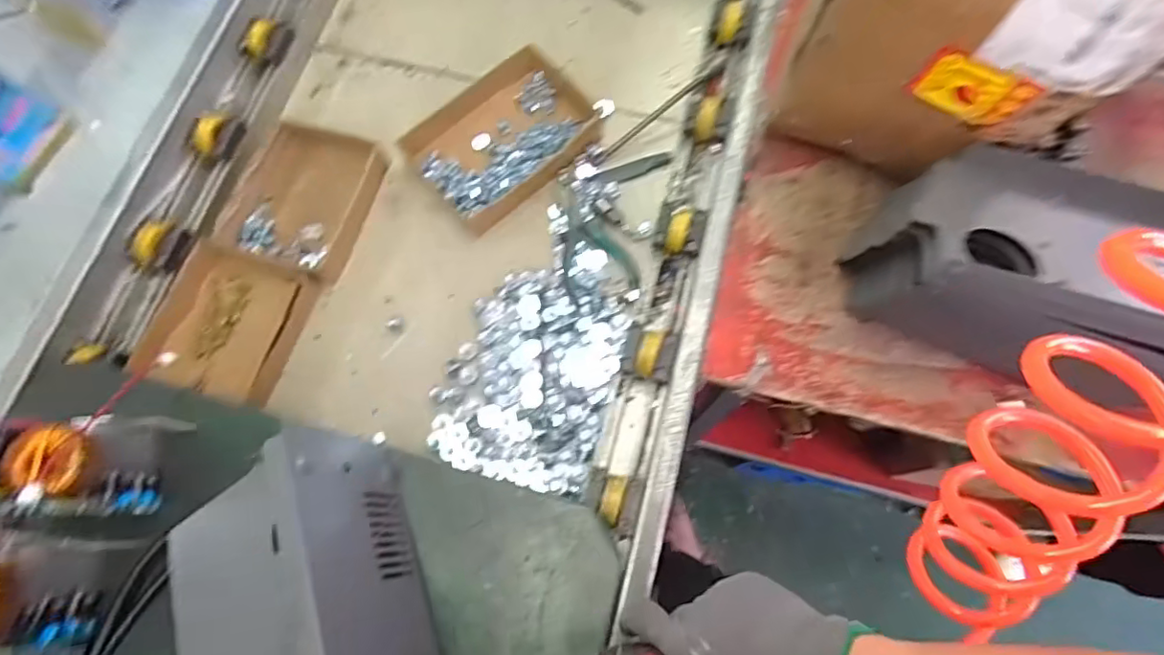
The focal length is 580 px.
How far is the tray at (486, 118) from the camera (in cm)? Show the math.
Edge pixels: (436, 189), (572, 82)
Physical span parallel to the image plane ≈ 20.8 cm
Apparent span = √((572 − 436)² + (189 − 82)²) = 173 px
Depth = focal length × physical span / apparent span = 580 × 20.8 / 173 = 69.7 cm
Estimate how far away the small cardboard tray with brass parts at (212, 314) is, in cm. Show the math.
Edge pixels: (257, 255), (194, 390)
Physical span parallel to the image plane ≈ 16.1 cm
Apparent span = √((257 − 194)² + (390 − 255)²) = 149 px
Depth = focal length × physical span / apparent span = 580 × 16.1 / 149 = 62.7 cm
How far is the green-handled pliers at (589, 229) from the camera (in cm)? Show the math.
Edge pixels: (565, 169), (638, 297)
Physical span parallel to the image plane ≈ 16.7 cm
Apparent span = √((638 − 565)² + (297 − 169)²) = 147 px
Depth = focal length × physical span / apparent span = 580 × 16.7 / 147 = 65.9 cm
